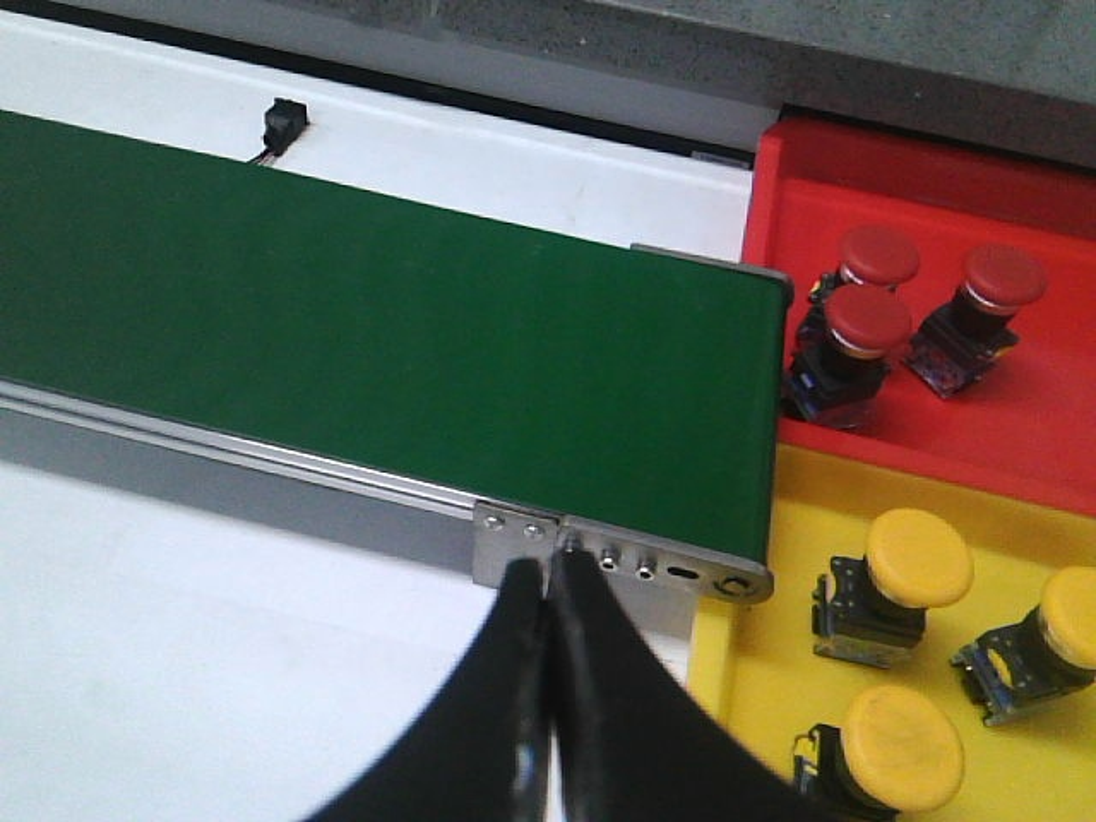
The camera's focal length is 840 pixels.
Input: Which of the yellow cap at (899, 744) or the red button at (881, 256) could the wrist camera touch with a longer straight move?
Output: the red button
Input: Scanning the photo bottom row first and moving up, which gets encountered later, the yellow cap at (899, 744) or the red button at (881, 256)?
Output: the red button
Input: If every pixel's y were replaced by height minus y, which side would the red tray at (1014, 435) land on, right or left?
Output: right
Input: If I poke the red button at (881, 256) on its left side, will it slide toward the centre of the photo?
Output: no
